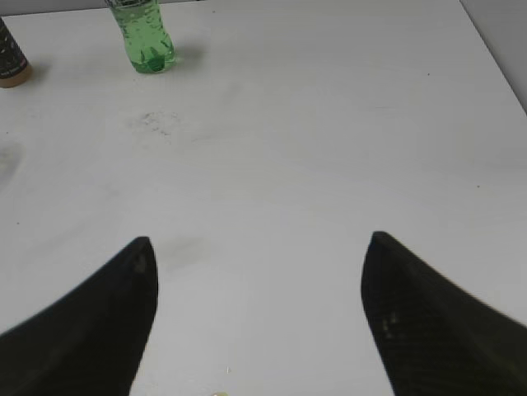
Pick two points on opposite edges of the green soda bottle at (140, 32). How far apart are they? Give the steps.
Real span ≈ 5.0 cm
Endpoints: (125, 39), (162, 24)
Span in pixels = sqrt((162 - 125)^2 + (39 - 24)^2) = 40 px
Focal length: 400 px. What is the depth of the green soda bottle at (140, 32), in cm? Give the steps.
Distance from the camera = focal length * real span / span in pixels = 400 * 5.0 / 40 = 50.0 cm
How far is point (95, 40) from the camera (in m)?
0.586
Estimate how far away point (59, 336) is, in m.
0.070
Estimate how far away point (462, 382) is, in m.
0.071
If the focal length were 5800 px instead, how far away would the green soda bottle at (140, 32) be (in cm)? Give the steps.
Distance from the camera = focal length * real span / span in pixels = 5800 * 5.0 / 40 = 725.0 cm
